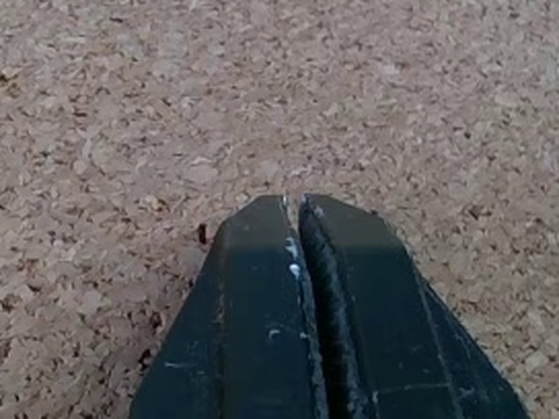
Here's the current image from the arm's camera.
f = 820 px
(1) Tell me which of the surface at (33, 259) and the surface at (426, 93) sits nearer to the lens.
Solution: The surface at (33, 259), it seems.
(2) Of the surface at (514, 381) and the surface at (518, 72), which one is farther from the camera?
Solution: The surface at (518, 72), by depth.
(3) Tell me whether the surface at (535, 23) is closer to the camera than the surface at (54, 354).
Solution: Nope.
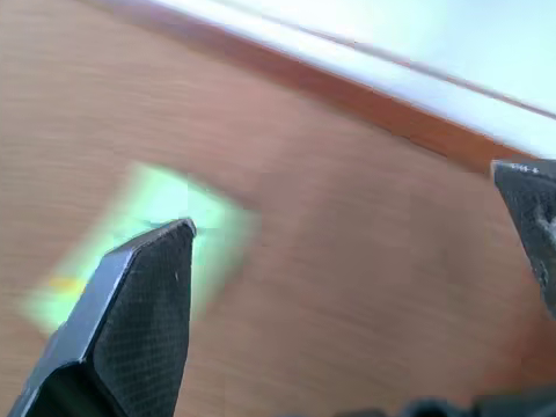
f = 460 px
(4) Tell me which of the surface at (162, 286) and the surface at (229, 239) sits nearer to the lens.
Solution: The surface at (162, 286), it seems.
(5) Of the surface at (297, 249) and the surface at (338, 118), which one is farther from the camera?
Solution: The surface at (338, 118), by depth.
(6) Tell me whether the surface at (380, 203) is closer to the camera than the surface at (497, 34).
Solution: Yep.
